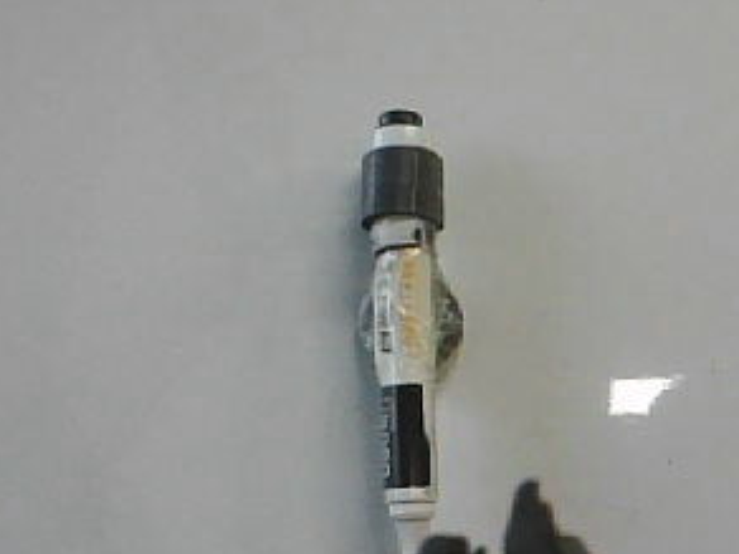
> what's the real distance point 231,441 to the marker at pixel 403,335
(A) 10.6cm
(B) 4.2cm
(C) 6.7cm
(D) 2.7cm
(C)
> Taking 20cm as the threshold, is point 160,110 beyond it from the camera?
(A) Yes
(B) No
(A)
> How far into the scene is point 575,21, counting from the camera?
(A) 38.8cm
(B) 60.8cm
(A)
